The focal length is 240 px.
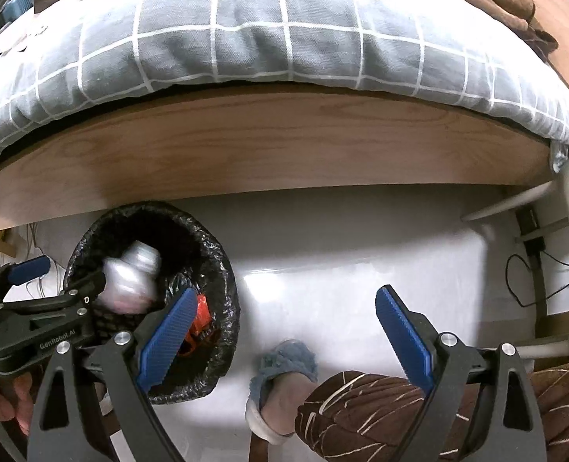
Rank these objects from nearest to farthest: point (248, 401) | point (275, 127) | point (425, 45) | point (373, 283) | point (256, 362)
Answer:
point (425, 45), point (275, 127), point (248, 401), point (256, 362), point (373, 283)

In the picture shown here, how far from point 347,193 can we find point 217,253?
412 millimetres

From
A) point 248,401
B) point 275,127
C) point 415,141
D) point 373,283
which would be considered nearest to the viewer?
point 275,127

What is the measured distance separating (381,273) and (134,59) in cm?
58.8

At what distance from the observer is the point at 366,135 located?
225mm

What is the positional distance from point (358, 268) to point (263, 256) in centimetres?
22.1

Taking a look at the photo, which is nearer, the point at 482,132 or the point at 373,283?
the point at 482,132

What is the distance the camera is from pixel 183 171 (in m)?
0.249

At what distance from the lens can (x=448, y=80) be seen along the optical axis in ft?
0.414

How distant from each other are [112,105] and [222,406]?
1.874ft

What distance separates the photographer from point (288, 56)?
0.117 metres

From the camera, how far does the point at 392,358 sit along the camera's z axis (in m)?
0.483

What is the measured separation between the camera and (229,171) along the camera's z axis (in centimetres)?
26.5

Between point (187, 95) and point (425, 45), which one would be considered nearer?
point (425, 45)

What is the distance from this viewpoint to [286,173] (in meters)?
0.282

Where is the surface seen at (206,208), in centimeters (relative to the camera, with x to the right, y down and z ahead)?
(-18.7, -5.2, 55.6)

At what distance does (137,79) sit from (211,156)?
126 mm

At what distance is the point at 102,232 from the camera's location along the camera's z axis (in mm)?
291

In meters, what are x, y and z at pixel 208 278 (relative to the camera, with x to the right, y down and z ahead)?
(-0.094, 0.059, 0.286)

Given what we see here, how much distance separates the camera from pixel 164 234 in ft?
1.133

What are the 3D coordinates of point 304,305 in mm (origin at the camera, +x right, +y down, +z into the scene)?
(44, 163, 506)

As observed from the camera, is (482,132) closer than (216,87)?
No

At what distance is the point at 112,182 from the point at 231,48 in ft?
0.747
